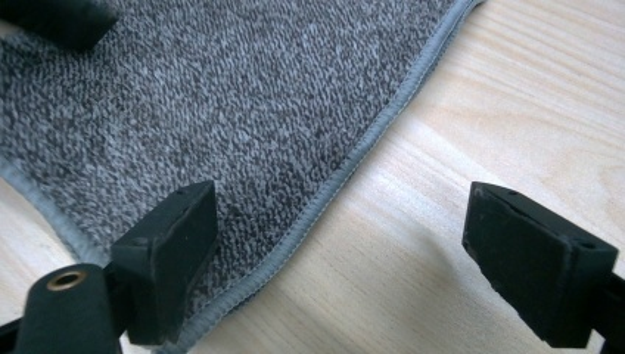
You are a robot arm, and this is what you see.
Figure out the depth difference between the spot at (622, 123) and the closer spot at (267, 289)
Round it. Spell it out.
three centimetres
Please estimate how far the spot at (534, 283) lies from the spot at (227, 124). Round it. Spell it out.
nine centimetres
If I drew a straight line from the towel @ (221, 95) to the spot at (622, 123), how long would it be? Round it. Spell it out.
sixteen centimetres
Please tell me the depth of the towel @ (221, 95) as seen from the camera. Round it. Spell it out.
eleven centimetres
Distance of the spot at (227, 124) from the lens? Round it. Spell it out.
eleven centimetres
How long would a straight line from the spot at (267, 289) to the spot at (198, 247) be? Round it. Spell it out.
three centimetres
